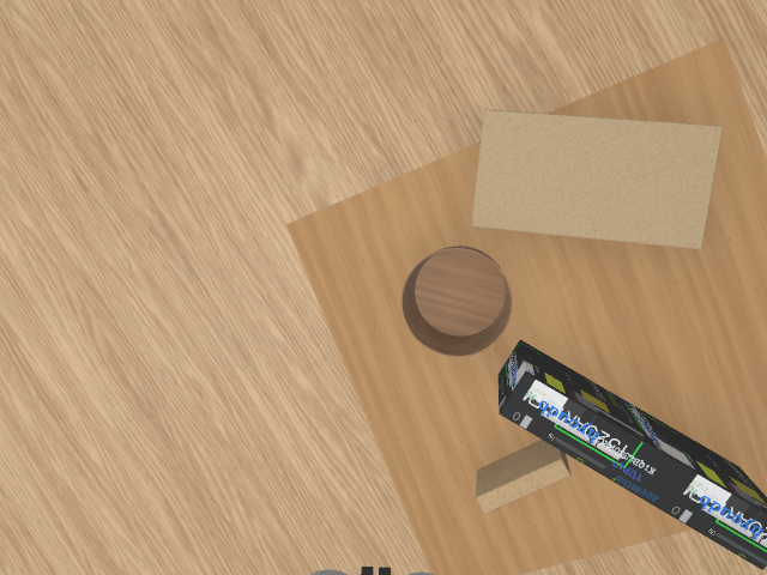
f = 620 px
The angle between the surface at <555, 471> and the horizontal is 1 degree.
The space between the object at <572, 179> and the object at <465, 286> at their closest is 1.5 centimetres.
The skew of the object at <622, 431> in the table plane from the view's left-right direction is 29 degrees.
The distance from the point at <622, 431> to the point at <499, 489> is 10.4 centimetres.
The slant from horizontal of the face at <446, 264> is 0 degrees.
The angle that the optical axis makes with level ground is 77 degrees.
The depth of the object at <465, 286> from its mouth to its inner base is 4.8 centimetres.
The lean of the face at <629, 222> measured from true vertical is 90 degrees.
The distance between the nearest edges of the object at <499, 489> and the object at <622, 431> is 1.7 centimetres.
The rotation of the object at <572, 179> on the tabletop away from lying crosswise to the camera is 5 degrees.
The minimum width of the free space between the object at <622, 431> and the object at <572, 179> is 8.1 centimetres.
